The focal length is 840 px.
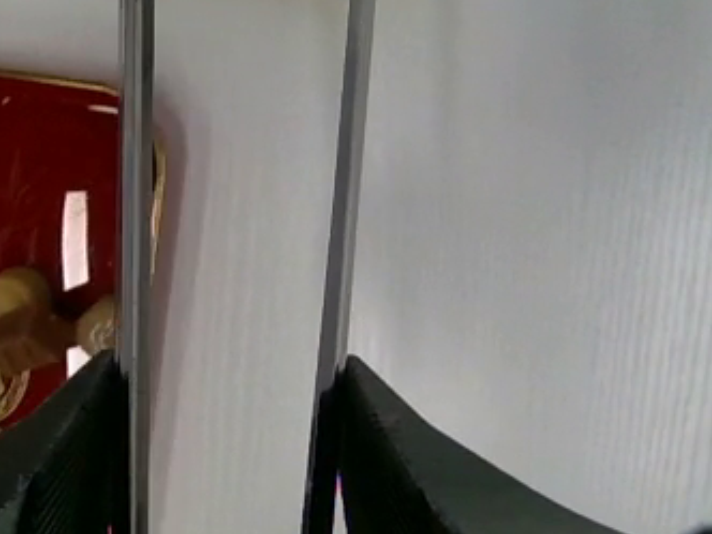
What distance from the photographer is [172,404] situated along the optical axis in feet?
1.065

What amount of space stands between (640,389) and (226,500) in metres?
0.158

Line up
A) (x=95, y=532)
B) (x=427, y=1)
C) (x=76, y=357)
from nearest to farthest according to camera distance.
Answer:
1. (x=95, y=532)
2. (x=427, y=1)
3. (x=76, y=357)

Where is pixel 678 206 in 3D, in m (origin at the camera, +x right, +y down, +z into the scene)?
(0.105, -0.020, 0.292)

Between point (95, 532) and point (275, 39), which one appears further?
point (275, 39)

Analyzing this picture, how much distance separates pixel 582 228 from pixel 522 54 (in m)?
0.062

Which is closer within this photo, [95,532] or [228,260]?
[95,532]

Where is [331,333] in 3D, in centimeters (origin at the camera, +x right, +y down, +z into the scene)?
(-1.0, 2.4, 30.7)

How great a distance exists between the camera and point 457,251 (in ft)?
0.993

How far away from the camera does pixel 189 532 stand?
1.087ft

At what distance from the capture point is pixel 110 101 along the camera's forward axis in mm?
300

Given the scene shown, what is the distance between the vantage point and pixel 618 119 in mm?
290

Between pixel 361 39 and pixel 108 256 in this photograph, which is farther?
pixel 108 256

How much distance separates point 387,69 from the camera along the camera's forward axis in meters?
0.297

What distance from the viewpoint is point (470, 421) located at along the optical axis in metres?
0.311

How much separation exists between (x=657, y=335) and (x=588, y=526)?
230mm

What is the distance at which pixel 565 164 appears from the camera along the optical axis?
0.294 meters

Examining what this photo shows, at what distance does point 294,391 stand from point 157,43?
0.140 meters

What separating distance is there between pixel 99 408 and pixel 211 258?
0.203 meters

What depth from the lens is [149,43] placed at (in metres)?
0.302

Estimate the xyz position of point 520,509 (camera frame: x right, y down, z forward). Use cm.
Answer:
(1.6, 2.4, 8.5)

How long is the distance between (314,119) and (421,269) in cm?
6.6

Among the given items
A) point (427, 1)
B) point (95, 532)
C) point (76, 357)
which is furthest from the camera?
point (76, 357)
